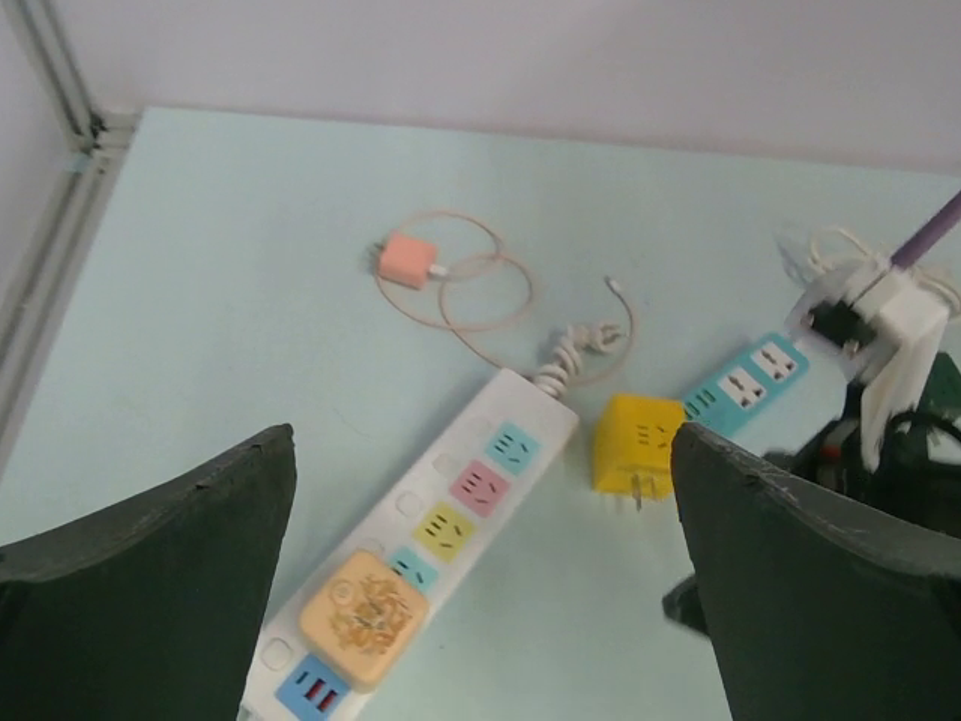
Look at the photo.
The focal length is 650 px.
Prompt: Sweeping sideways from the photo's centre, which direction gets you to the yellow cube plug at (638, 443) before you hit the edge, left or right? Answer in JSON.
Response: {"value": "right"}

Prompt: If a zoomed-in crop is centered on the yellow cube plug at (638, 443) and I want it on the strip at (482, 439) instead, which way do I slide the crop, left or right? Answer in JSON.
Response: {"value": "left"}

